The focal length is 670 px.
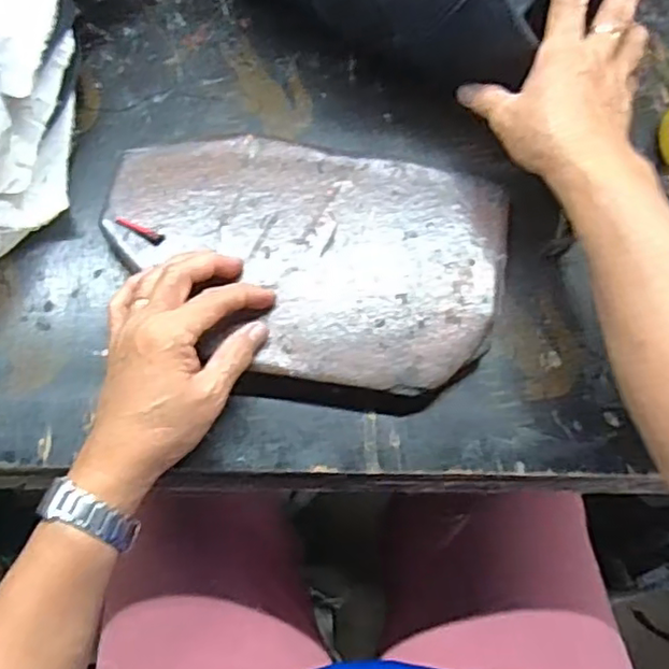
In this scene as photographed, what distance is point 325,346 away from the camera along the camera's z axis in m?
0.429

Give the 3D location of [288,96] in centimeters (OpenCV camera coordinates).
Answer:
(-3.8, -18.8, 51.5)

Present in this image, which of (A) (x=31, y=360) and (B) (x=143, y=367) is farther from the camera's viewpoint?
(A) (x=31, y=360)

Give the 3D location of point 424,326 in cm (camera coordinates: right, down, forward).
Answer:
(5.4, -0.7, 44.2)

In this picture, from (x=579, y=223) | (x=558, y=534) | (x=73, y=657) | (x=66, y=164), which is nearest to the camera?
(x=73, y=657)

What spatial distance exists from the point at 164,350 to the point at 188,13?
0.321 metres

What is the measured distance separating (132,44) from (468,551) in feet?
1.625

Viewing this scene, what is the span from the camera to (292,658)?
19.02 inches

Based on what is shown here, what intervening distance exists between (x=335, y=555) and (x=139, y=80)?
33.13 inches

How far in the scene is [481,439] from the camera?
44.2 cm

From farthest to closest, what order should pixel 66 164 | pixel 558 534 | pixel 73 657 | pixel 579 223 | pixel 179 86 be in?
pixel 558 534
pixel 179 86
pixel 66 164
pixel 579 223
pixel 73 657

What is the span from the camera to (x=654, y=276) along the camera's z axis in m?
0.384

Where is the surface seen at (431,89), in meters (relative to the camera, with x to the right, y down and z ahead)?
(0.072, -0.192, 0.529)

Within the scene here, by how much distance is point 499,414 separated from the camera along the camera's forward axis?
45.0 cm

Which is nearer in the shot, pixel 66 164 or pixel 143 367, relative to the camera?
pixel 143 367

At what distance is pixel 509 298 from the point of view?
47.7cm

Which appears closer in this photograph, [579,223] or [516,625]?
[579,223]

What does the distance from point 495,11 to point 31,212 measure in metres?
0.329

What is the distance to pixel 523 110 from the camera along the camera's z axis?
17.11 inches

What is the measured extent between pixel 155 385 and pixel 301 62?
12.06 inches

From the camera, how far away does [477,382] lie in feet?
1.501

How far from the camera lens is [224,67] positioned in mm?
517

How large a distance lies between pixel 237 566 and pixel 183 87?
389 millimetres
